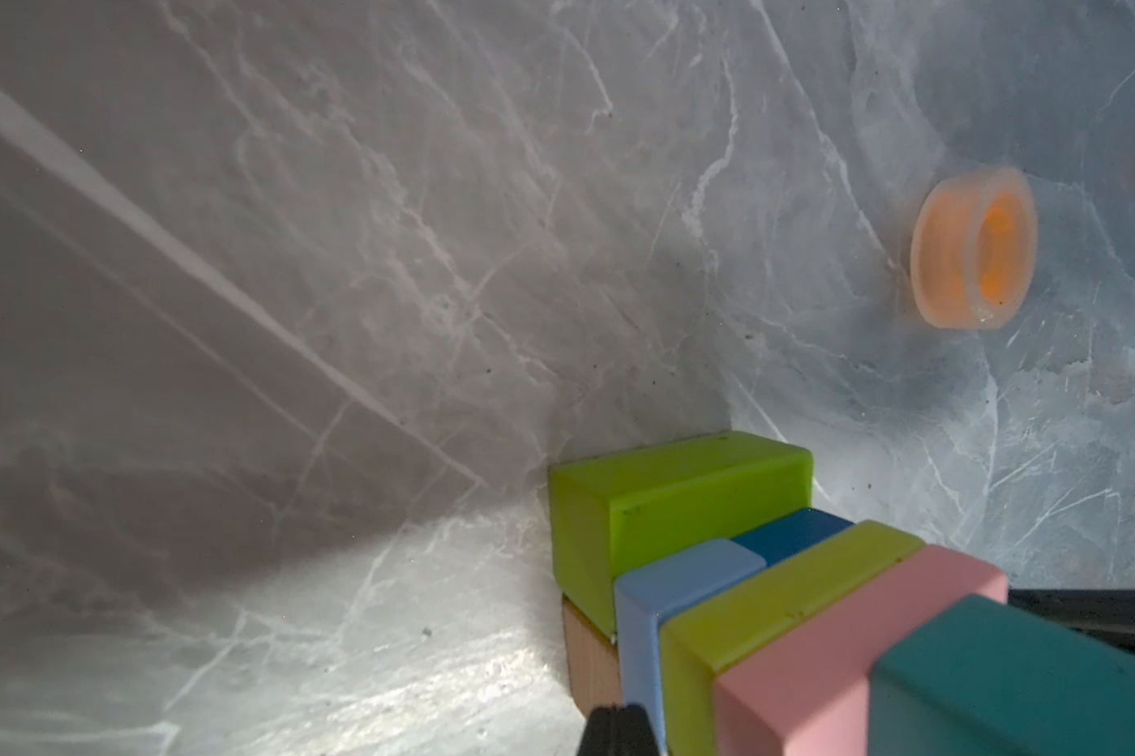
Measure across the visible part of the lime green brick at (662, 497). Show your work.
Actual size ~ 6.2 cm
Endpoints: (554, 570), (755, 436)
Size in pixels = sqrt((755 - 554)**2 + (570 - 436)**2) = 242 px
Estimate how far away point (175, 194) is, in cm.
9.0
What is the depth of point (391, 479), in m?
0.12
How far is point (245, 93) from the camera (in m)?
0.09
